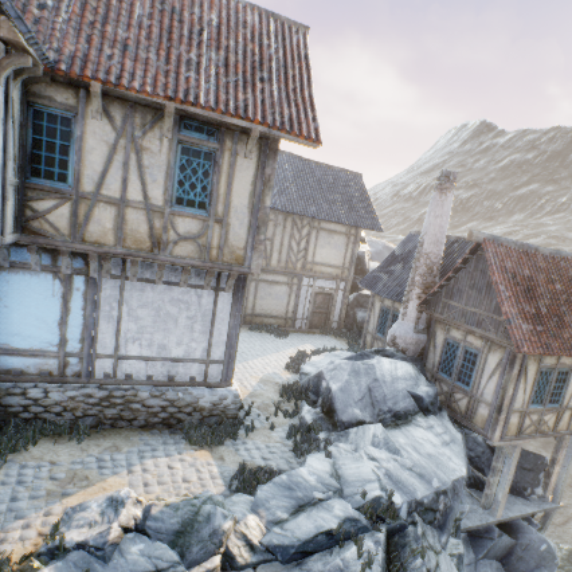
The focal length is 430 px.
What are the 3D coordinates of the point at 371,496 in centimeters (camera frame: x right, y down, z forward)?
(168, 413, 794)

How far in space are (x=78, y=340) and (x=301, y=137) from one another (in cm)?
644

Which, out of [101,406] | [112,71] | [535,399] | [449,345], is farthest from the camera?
[449,345]

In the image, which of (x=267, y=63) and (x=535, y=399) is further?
(x=535, y=399)

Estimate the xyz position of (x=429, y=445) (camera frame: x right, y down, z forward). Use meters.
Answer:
(3.91, 4.34, 10.95)

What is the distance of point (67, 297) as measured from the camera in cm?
963

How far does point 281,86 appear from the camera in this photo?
32.7 feet

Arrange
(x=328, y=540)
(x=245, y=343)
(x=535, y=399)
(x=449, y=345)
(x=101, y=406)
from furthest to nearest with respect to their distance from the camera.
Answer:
1. (x=245, y=343)
2. (x=449, y=345)
3. (x=535, y=399)
4. (x=101, y=406)
5. (x=328, y=540)

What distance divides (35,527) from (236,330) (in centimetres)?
537

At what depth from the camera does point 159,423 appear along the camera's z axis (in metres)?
10.4

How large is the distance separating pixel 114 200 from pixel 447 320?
10.5 meters

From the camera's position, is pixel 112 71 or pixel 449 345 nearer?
pixel 112 71

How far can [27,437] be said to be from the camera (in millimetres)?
9121

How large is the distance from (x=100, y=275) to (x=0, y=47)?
410 centimetres

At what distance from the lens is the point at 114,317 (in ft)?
32.7

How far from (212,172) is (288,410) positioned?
668 cm

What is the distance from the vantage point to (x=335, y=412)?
11.3 m

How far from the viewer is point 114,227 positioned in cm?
912

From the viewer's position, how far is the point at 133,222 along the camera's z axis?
30.2 feet

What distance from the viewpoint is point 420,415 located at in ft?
41.5

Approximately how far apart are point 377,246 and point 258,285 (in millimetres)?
29608

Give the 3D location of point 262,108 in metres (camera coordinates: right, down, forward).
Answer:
(-0.41, -3.63, 9.39)

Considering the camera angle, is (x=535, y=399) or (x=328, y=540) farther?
(x=535, y=399)
